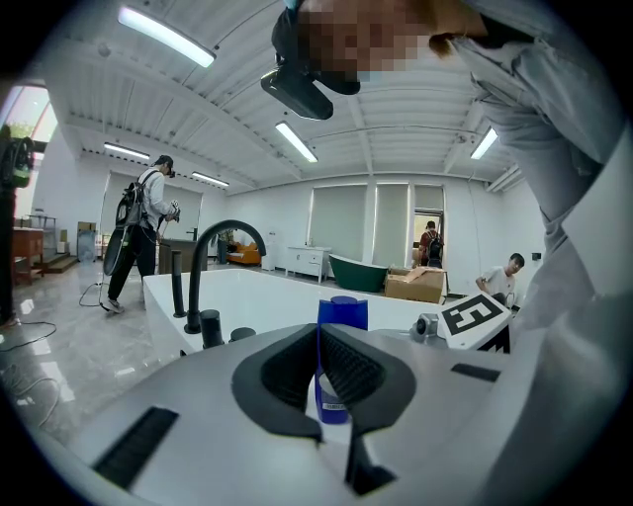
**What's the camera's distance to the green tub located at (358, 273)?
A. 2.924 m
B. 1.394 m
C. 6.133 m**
A

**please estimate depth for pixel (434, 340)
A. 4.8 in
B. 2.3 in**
A

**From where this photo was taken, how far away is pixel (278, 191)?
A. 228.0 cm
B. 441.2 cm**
B

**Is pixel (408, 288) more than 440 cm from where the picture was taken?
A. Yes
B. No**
B

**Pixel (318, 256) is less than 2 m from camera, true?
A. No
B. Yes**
A

